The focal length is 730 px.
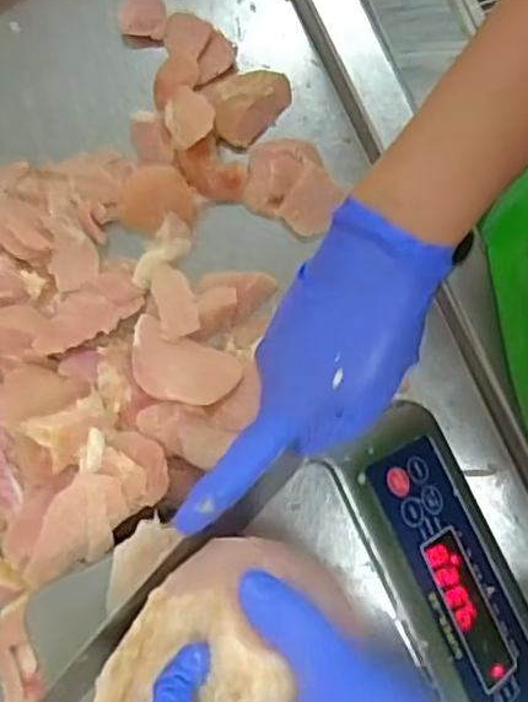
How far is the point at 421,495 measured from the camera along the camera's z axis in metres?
0.47

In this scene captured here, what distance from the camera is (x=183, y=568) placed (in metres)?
0.38

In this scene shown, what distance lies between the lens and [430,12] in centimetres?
137.6

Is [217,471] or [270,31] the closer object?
[217,471]

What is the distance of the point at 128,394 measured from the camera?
511 mm

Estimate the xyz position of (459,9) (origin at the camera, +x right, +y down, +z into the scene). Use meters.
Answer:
(0.397, -0.695, 1.378)

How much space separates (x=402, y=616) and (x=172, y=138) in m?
0.35

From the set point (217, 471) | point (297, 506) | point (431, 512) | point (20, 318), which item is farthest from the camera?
point (20, 318)

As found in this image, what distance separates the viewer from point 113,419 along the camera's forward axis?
500 millimetres

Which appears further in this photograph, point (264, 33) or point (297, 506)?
point (264, 33)

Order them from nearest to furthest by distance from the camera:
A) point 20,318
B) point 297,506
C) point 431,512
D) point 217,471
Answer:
point 217,471, point 297,506, point 431,512, point 20,318

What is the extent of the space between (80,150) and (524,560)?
43.8 centimetres

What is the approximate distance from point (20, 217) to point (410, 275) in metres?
0.34

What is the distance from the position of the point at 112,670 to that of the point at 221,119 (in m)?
0.36

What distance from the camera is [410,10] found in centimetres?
137.6

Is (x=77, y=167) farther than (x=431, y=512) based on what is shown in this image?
Yes

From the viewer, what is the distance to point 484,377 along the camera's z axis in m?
0.50

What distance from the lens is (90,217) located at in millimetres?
547

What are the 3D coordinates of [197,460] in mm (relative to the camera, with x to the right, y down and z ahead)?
(-42, 67, 491)

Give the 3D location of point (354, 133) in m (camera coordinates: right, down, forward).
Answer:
(0.066, -0.162, 0.519)

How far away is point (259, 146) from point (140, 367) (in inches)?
7.31

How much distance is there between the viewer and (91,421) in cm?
49.0

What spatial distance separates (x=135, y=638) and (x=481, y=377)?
0.28m
